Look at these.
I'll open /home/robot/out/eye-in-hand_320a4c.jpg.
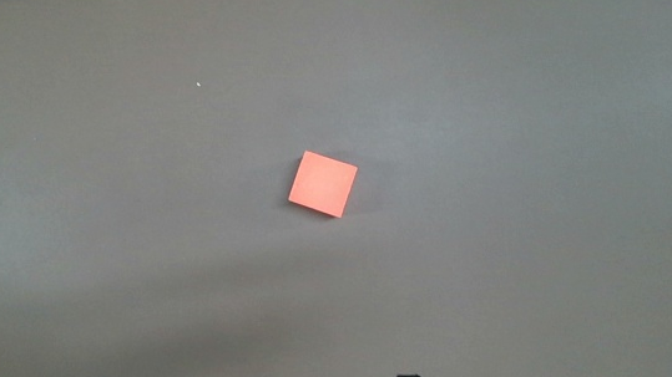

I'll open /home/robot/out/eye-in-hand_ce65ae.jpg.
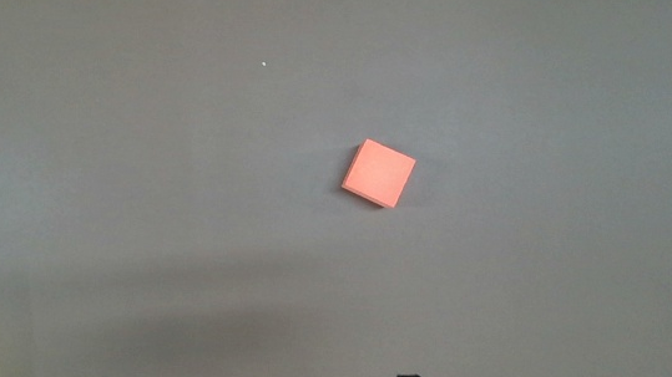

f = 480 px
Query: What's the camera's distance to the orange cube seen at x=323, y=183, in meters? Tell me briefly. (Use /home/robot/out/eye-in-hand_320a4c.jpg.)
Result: Close to 0.540 m.
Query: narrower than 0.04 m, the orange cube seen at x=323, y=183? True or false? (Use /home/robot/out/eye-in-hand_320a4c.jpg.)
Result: False.
